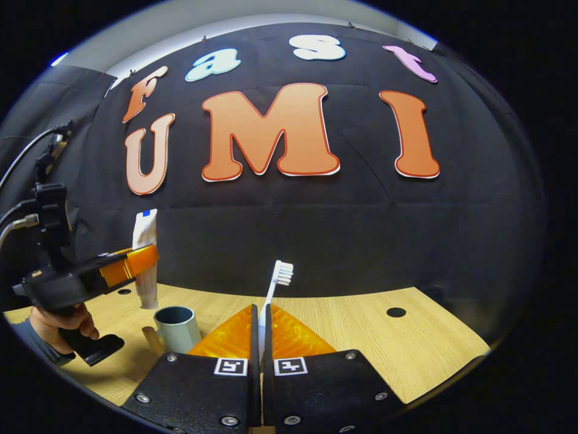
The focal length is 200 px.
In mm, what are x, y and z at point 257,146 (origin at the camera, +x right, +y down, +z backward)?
(-74, -201, -453)

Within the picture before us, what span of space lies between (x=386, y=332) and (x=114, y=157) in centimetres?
112.4

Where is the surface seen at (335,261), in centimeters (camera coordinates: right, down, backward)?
(12.6, 13.3, -49.5)

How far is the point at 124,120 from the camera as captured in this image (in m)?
0.510

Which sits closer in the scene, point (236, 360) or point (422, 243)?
point (236, 360)

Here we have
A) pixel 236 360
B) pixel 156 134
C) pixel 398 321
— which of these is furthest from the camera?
pixel 156 134

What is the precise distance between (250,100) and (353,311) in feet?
2.271

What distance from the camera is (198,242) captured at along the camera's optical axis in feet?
1.745

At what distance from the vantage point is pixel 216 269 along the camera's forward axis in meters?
0.540

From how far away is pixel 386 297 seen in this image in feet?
1.544

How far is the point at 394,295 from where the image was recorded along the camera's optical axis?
1.545 ft

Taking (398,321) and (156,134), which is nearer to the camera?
(398,321)

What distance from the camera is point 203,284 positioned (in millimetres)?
555

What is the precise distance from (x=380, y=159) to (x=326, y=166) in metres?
0.144

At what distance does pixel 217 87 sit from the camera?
447mm

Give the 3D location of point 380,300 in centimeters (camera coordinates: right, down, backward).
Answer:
(27.0, 26.1, -46.0)

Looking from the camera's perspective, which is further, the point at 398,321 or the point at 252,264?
the point at 252,264

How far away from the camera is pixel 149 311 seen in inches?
14.32

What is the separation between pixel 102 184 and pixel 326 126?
35.64 inches

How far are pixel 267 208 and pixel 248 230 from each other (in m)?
0.086

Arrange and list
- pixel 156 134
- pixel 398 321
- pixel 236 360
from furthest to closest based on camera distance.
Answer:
pixel 156 134 > pixel 398 321 > pixel 236 360

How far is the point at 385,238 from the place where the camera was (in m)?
0.464

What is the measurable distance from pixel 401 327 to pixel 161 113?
3.319ft
